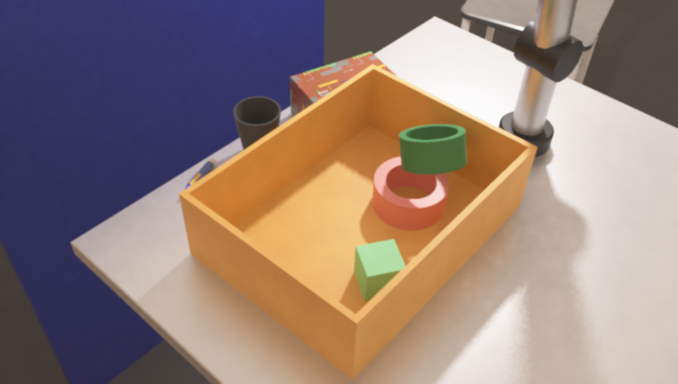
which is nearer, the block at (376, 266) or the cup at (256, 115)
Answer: block
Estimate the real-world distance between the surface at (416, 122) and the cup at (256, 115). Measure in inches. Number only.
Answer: 10.1
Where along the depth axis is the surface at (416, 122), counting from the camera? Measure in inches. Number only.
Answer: 43.5
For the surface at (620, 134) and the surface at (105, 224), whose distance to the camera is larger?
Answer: surface at (620, 134)
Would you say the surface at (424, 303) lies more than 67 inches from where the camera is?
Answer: No
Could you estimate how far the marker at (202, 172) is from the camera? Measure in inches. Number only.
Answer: 42.5
